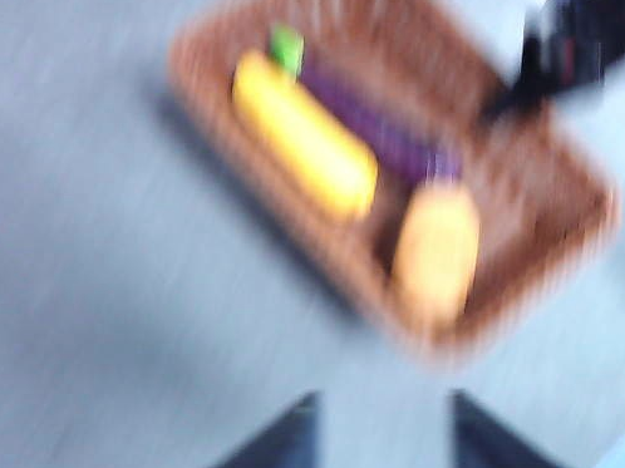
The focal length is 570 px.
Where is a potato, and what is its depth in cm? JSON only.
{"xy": [436, 249], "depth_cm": 46.6}
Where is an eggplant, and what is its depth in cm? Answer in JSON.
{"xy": [377, 131], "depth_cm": 51.6}
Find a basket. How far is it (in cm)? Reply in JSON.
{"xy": [527, 182], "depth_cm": 55.4}
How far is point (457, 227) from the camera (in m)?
0.481
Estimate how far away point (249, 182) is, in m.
0.500
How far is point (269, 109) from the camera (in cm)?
49.5
